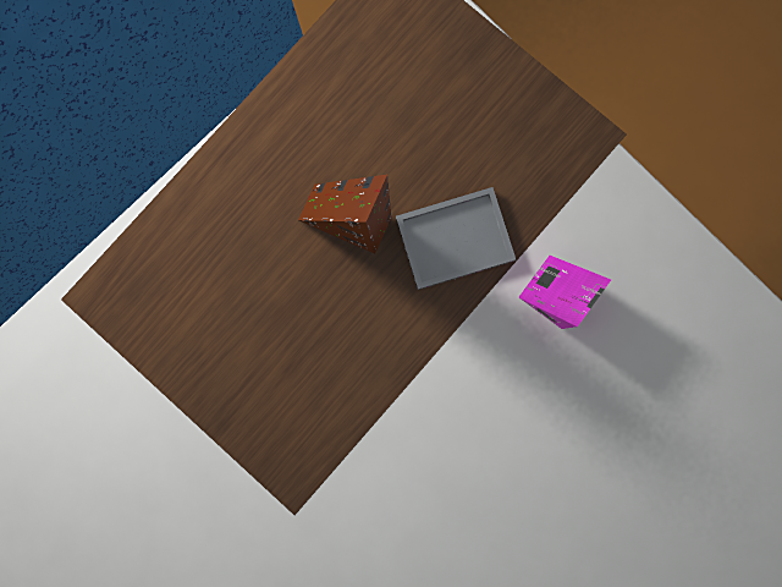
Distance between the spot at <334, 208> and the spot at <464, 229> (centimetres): 15
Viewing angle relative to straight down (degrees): 5
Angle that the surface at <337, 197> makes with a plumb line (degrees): 28
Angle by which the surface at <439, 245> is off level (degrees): 0
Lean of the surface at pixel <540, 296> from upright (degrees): 42
